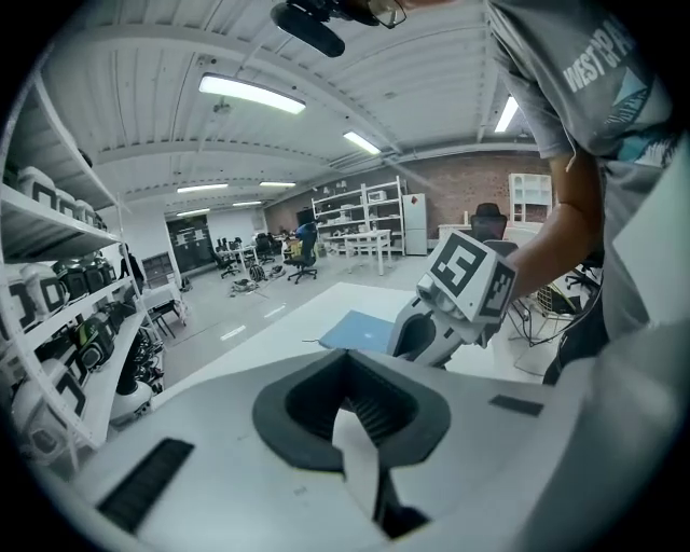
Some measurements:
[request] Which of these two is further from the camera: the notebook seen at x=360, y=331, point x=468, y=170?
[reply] point x=468, y=170
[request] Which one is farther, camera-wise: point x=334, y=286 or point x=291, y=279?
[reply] point x=291, y=279
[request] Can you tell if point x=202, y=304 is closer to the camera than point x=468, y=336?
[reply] no
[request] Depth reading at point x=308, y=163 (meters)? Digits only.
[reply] 3.70
